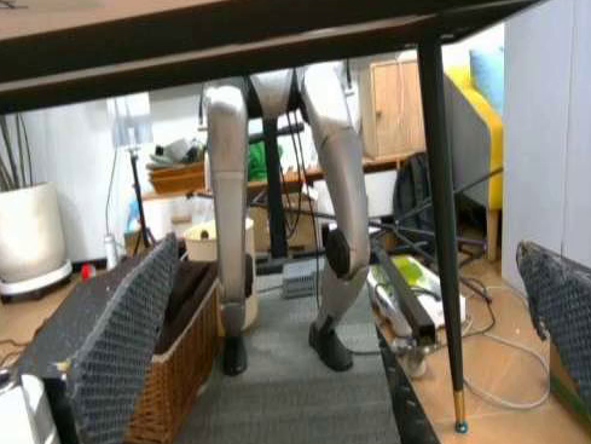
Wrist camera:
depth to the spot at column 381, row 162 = 7.4 feet.
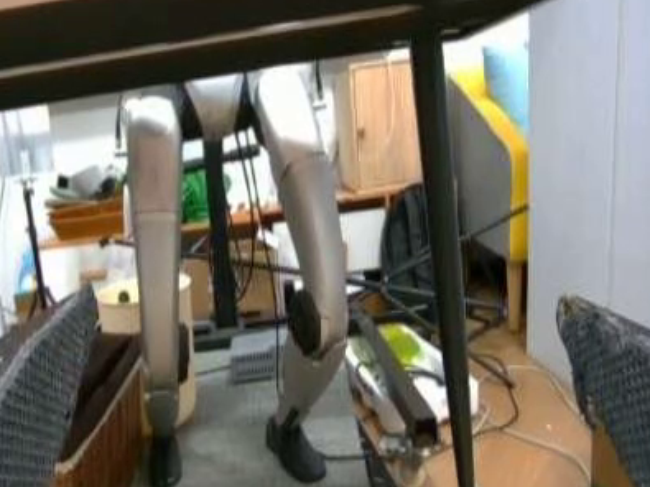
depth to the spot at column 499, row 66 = 7.4 feet.
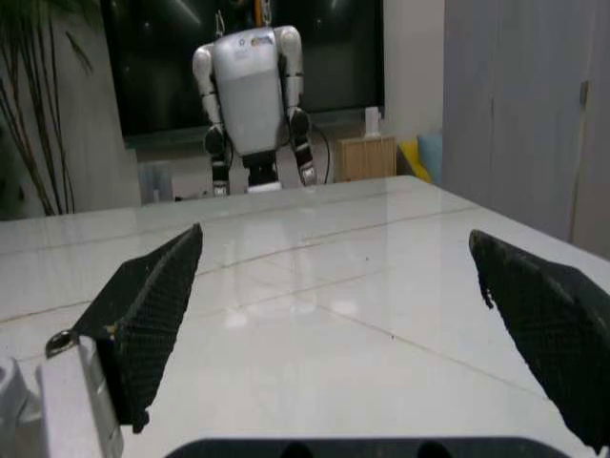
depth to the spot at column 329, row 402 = 0.7 feet.
